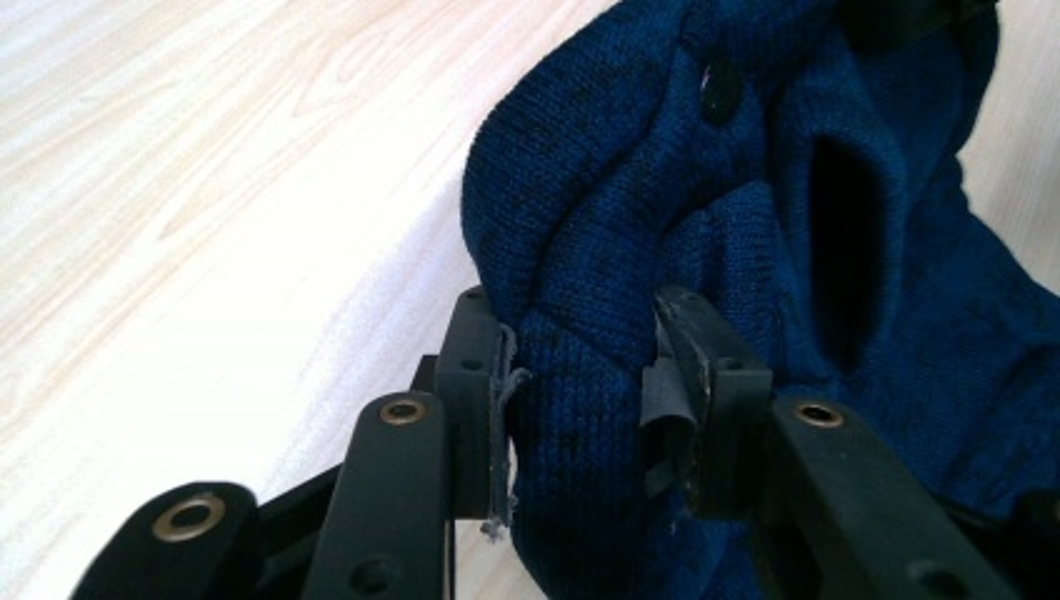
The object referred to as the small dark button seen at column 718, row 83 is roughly 0.5 inches long.
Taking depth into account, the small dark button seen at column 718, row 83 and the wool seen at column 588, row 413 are 2.5 inches apart.
